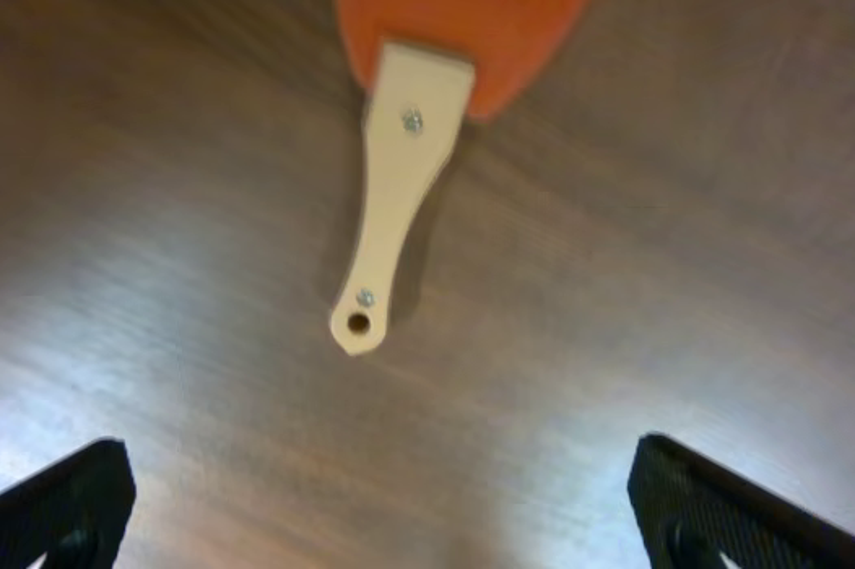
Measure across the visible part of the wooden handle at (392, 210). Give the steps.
True span ≈ 12.8 cm
Edge pixels: (358, 353), (430, 53)
Apparent span = √((430 - 358)² + (353 - 53)²) = 309 px
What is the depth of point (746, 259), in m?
0.216
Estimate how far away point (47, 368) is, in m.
0.292
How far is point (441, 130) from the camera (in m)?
0.198
